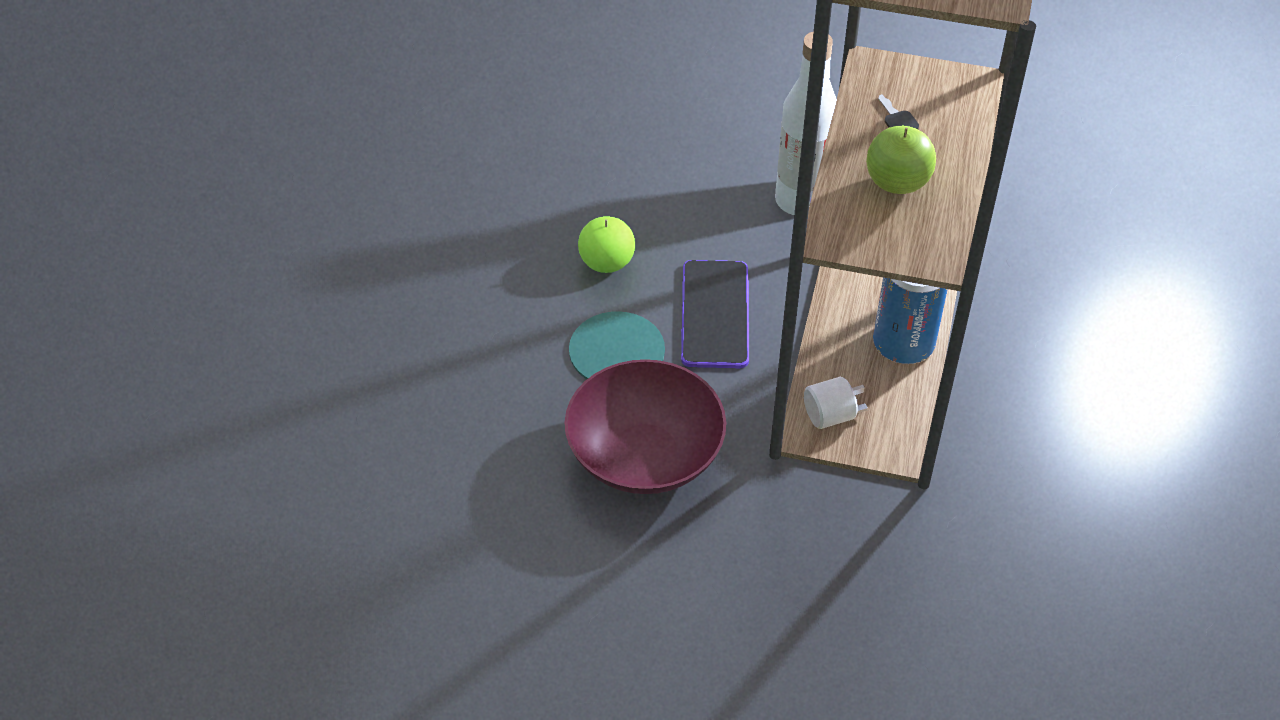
**What is the true 3D distance from the charger seen at <832, 402> to the key seen at <897, 116>?**
Straight-line distance, the charger seen at <832, 402> to the key seen at <897, 116>: 1.0 feet.

**Find the depth of the key seen at <897, 116>.**
Seen from the camera, the key seen at <897, 116> lies at a depth of 5.3 feet.

**Depth reading at the can seen at <908, 320>?**
Measured from the camera, the can seen at <908, 320> is 5.7 feet away.

**What's the camera depth reading for the surface at <234, 314>?**
In this image, the depth of the surface at <234, 314> is roughly 6.1 feet.

